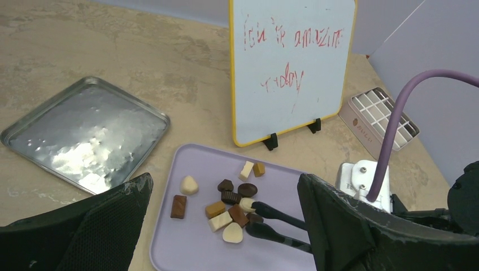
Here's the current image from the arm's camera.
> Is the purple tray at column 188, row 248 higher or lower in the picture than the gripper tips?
The purple tray at column 188, row 248 is lower in the picture.
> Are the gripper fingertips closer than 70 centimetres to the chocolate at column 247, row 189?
yes
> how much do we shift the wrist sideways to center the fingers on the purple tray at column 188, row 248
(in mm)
I need to move sideways to line up with the purple tray at column 188, row 248, and the move is 75 millimetres to the left.
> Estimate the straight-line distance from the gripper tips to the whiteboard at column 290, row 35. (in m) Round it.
The gap from the gripper tips to the whiteboard at column 290, row 35 is around 0.39 metres.
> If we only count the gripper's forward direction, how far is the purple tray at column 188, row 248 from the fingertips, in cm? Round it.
To be level with the purple tray at column 188, row 248, the gripper must still advance 4 centimetres.
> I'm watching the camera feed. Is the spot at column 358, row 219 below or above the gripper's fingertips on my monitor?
In the image, the spot at column 358, row 219 is below the gripper's fingertips.
